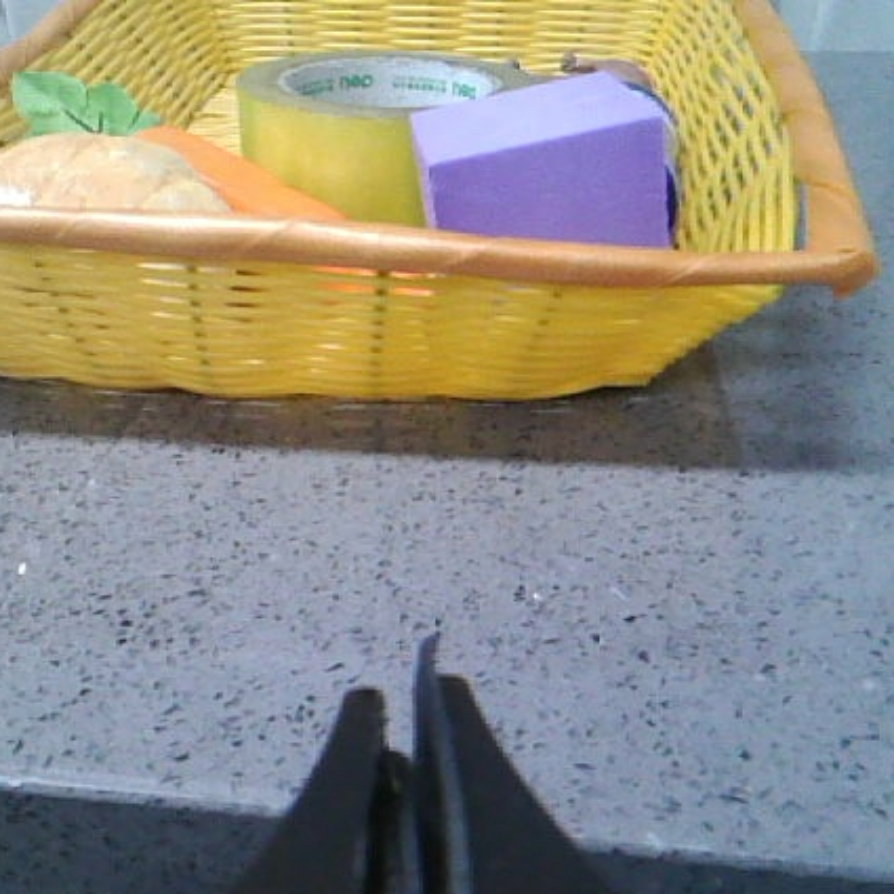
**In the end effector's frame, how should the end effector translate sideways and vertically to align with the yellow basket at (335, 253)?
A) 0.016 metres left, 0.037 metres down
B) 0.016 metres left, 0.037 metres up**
B

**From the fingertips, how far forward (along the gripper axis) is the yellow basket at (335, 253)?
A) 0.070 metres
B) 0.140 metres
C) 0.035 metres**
B

